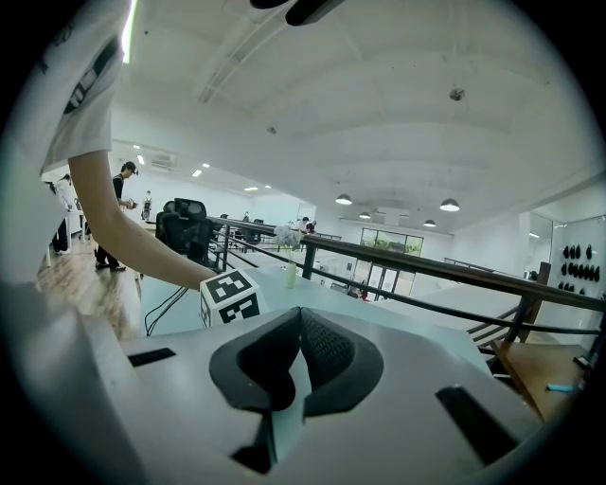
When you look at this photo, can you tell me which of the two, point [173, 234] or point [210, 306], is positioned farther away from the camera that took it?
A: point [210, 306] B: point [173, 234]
B

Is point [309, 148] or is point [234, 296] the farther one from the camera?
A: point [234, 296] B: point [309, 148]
B

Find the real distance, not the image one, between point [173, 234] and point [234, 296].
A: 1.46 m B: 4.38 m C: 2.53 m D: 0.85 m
A

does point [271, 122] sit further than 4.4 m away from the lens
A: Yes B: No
B

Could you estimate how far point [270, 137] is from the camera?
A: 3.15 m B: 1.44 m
A

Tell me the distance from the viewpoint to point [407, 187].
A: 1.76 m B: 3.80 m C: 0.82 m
B

